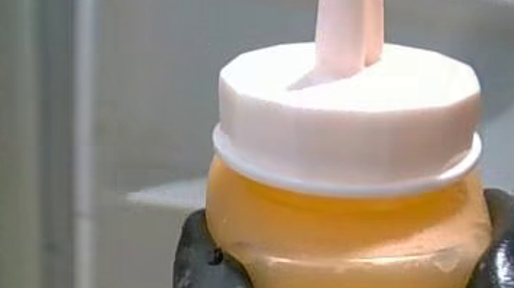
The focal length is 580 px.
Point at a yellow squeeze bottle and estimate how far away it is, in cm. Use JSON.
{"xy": [346, 193], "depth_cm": 6.4}
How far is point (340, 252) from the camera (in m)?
0.066
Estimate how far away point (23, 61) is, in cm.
48.0
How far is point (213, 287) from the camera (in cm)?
6.7
